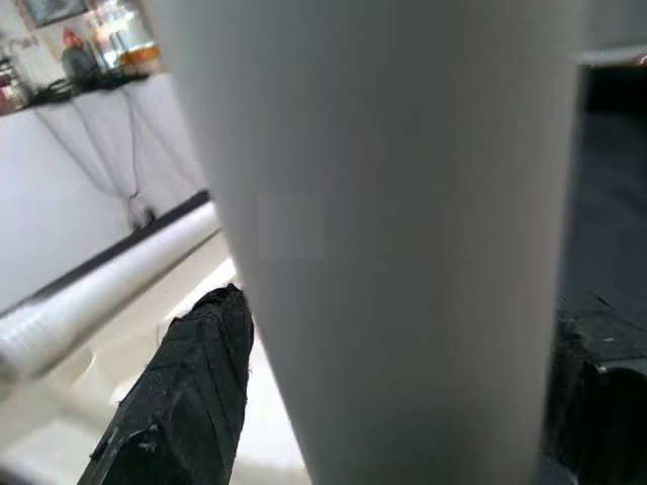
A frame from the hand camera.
Give me the depth of point (404, 121).
About 0.036 m
What's the depth of point (227, 319) in this frame?
About 0.082 m
Could you estimate how far point (72, 340) is from the camera?
About 0.330 m
Measure how far point (44, 380) and point (404, 121) are from each other.
About 0.348 m
Determine whether point (44, 380) is located at a distance greater than 0.1 m from the camera.
Yep
